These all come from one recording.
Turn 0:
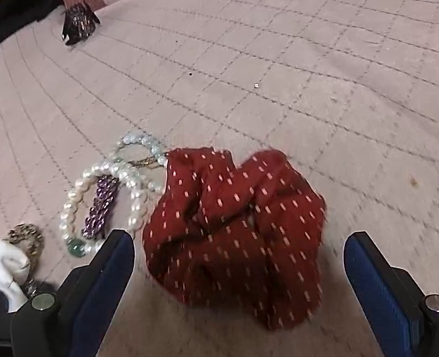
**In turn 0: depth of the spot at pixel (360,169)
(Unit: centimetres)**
16.4 cm

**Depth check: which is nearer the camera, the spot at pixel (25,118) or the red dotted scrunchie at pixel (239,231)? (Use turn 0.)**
The red dotted scrunchie at pixel (239,231)

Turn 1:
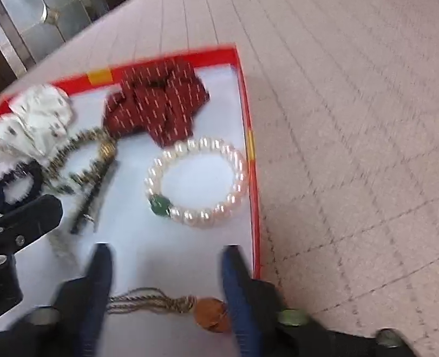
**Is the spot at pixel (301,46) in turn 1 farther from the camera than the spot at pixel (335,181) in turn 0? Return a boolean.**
True

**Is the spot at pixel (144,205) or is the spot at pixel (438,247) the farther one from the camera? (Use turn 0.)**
The spot at pixel (144,205)

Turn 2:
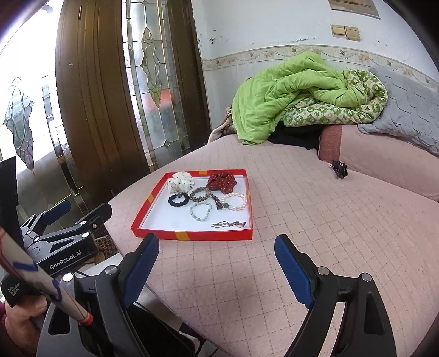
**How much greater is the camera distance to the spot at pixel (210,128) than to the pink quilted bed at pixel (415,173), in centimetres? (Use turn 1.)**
5.4 cm

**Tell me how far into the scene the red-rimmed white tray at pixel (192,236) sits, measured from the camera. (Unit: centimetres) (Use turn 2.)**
32.3 cm

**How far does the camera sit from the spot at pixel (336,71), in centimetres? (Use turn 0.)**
20.9 cm

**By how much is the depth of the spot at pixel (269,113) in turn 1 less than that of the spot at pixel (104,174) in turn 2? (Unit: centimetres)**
54.1 cm

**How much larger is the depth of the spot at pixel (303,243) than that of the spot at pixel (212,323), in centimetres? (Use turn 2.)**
10.0 cm

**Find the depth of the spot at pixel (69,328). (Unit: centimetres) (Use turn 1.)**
7.0 cm

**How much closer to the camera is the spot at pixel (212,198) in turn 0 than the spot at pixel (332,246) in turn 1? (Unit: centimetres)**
3.0 cm

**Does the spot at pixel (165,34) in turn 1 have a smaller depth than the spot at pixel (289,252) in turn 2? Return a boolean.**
False

